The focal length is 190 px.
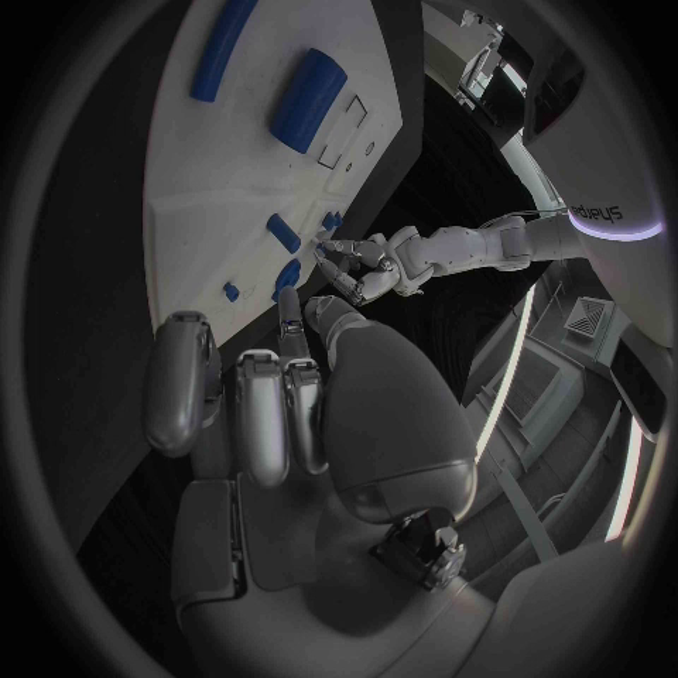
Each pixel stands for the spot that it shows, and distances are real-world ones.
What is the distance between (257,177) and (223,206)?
1.65 inches

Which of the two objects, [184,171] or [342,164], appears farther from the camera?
[342,164]

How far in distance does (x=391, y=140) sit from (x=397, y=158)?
152mm

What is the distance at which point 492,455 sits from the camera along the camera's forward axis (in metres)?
1.914

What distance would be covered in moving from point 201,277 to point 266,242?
82 millimetres

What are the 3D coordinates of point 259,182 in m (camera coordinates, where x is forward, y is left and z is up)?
(0.139, 0.066, 0.109)

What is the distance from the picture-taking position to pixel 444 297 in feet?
4.405

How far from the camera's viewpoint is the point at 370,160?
0.279 meters

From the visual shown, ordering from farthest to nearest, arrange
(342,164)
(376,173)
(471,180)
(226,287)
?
(471,180) → (376,173) → (342,164) → (226,287)

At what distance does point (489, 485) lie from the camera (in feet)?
6.059

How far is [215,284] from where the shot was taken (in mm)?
158

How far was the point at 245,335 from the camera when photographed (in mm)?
350

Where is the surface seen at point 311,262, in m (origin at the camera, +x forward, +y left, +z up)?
(0.404, 0.051, 0.134)

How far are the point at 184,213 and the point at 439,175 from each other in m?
1.601

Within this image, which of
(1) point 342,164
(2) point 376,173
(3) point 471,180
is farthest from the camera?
(3) point 471,180

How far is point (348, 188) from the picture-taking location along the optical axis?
292 mm

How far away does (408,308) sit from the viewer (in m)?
1.191

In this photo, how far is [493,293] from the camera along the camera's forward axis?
1.195m

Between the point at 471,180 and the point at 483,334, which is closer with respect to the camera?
the point at 471,180

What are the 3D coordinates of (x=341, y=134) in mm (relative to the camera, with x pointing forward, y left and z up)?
(150, -6, 164)

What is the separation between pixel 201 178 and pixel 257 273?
0.137 meters

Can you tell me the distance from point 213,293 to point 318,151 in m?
0.150
